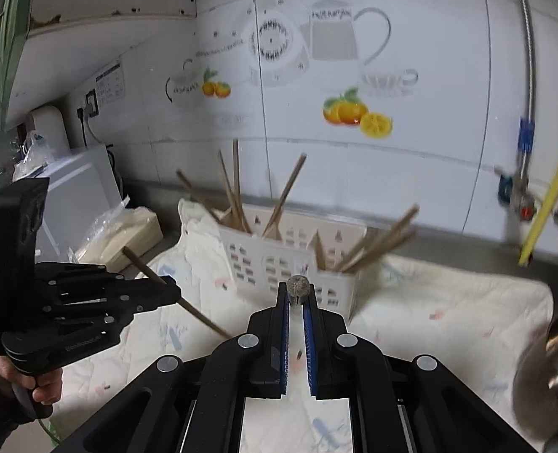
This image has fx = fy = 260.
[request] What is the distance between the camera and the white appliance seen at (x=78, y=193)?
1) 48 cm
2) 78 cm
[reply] 1
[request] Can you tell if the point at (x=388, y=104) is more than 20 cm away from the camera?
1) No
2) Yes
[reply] 2
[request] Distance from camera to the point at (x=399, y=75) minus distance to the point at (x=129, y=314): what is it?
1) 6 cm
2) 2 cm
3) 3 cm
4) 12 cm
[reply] 4
